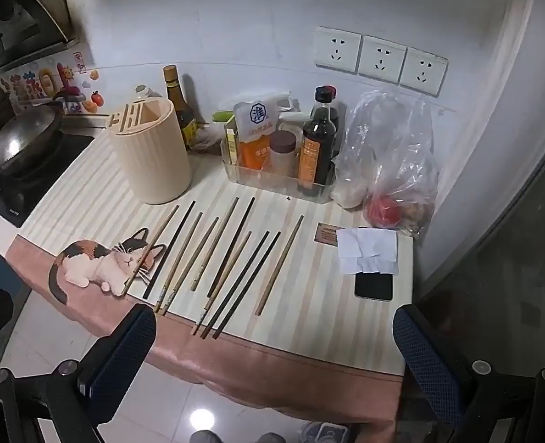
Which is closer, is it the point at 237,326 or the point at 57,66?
the point at 237,326

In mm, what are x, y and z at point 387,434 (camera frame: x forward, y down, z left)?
(359, 367, -199)

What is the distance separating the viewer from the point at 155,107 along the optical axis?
0.531 m

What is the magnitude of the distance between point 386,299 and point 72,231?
700 millimetres

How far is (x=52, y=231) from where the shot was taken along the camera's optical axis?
0.555 m

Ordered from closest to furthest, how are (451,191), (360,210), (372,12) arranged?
(372,12) → (451,191) → (360,210)

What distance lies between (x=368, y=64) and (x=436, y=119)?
0.189m

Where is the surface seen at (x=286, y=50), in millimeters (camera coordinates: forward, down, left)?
(509, -352, -27)

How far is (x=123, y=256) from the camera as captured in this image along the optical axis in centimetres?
52.3

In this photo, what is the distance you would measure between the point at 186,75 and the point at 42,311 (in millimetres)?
1466

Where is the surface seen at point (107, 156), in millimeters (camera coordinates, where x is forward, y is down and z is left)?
(720, -193, 487)

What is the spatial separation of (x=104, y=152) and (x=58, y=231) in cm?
29.2

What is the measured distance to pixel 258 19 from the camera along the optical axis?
18.37 inches

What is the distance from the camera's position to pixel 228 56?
0.551 metres

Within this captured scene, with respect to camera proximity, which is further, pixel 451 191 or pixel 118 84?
pixel 118 84

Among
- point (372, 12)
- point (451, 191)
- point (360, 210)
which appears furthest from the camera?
point (360, 210)

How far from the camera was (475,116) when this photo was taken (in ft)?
1.243

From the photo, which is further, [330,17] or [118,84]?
[118,84]

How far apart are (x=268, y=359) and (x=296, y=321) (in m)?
0.080

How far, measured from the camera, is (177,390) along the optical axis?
985 millimetres

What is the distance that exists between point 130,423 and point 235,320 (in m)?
0.974

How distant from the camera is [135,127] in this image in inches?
18.30

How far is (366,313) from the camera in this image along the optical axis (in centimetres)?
46.1
